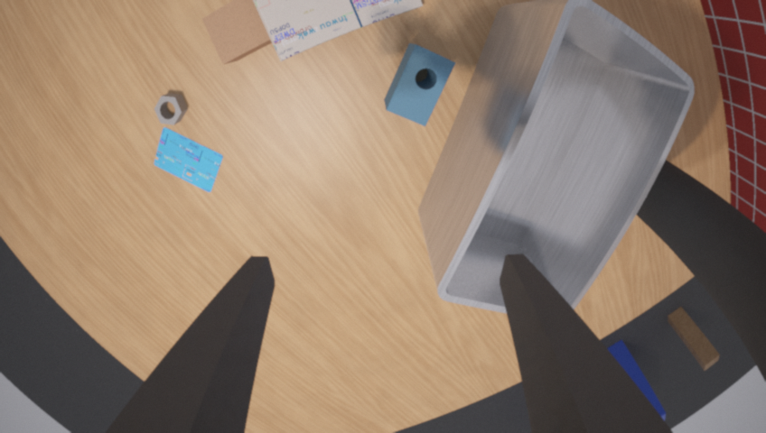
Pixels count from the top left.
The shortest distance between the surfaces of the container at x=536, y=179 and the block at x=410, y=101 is 1.4 inches.
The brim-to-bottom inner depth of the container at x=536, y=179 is 5.5 inches.
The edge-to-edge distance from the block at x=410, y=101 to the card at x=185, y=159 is 7.7 inches.
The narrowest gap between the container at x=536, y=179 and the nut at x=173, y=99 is 11.5 inches.
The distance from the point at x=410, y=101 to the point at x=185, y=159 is 10.8 inches.
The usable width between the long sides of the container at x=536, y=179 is 5.5 inches.
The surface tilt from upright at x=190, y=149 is 90°.
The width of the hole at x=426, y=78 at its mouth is 0.8 inches.
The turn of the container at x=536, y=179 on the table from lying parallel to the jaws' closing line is 71°.
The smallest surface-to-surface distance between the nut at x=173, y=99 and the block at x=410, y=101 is 8.8 inches.
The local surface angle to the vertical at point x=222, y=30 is 90°.
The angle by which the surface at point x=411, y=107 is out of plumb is 90°.
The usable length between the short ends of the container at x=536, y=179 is 10.1 inches.
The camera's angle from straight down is 28°.
